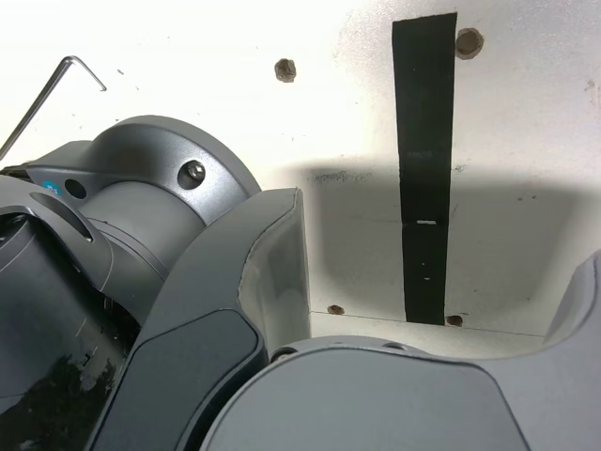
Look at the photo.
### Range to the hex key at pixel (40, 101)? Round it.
18 cm

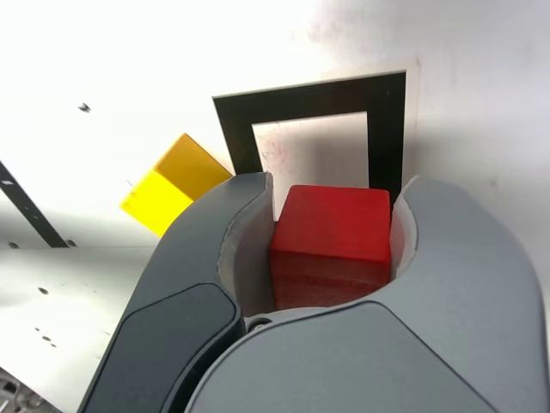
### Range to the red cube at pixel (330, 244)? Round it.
11 cm

